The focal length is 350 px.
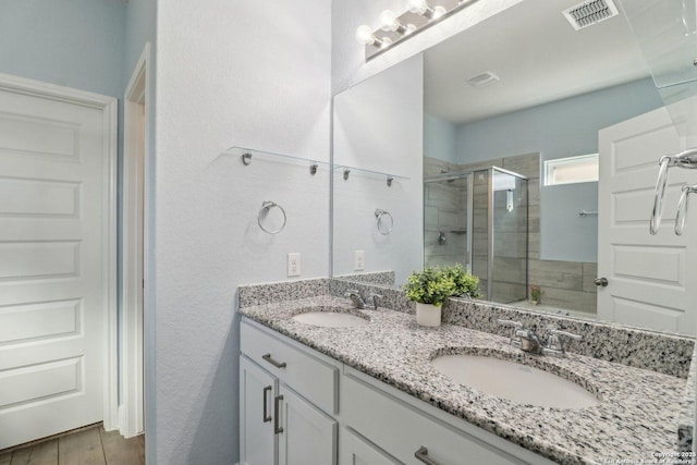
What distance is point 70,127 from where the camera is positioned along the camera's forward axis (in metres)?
2.05

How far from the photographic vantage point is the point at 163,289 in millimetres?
1457

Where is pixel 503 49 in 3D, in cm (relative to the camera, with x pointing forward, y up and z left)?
(131, 69, -58)

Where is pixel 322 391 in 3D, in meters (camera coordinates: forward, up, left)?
(1.11, -0.51, 0.08)

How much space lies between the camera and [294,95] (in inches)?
74.2

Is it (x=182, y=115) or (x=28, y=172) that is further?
(x=28, y=172)

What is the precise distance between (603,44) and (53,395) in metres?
3.08

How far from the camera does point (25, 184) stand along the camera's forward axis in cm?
192

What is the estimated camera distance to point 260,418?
4.80 ft

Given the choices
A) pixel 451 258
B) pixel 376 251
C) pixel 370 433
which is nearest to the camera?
pixel 370 433

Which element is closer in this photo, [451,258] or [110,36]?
[451,258]

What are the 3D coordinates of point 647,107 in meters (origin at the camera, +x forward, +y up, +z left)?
(0.97, 0.35, -0.83)

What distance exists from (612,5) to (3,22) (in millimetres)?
2767

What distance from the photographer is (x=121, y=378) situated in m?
2.13

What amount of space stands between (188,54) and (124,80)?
939mm

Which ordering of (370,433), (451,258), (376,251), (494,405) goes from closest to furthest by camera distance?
(494,405), (370,433), (451,258), (376,251)

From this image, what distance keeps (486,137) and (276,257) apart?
3.70 feet

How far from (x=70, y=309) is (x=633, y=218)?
273 centimetres

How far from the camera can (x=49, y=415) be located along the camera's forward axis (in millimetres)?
2016

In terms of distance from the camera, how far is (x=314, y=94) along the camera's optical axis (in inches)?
77.5

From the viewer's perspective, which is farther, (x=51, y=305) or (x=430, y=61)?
(x=51, y=305)

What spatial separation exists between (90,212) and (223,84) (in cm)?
123

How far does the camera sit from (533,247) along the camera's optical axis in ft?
3.91
